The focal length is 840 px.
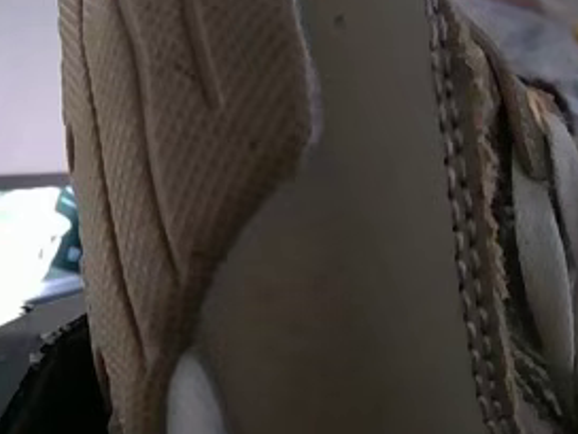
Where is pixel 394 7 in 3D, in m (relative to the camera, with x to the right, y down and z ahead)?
(0.009, -0.018, 0.071)

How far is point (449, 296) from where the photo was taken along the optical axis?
6.9 centimetres

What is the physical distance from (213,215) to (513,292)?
1.31 inches

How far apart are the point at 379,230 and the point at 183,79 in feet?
0.063

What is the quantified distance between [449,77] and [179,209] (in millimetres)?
26

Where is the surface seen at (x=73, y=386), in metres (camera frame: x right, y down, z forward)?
(-0.019, 0.015, 0.077)

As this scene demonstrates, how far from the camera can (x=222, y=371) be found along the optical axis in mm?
66

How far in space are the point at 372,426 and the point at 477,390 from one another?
1.0cm

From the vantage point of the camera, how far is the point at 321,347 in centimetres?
6.5

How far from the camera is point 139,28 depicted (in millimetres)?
68

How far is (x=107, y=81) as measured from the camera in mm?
70

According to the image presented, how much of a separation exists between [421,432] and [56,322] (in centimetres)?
3.6

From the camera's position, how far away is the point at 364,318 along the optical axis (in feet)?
0.214

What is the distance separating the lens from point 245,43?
0.066 metres

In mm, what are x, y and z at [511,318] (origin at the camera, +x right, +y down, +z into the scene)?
(22, 10, 80)

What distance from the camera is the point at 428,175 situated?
0.070 m

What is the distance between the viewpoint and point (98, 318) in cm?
7.1
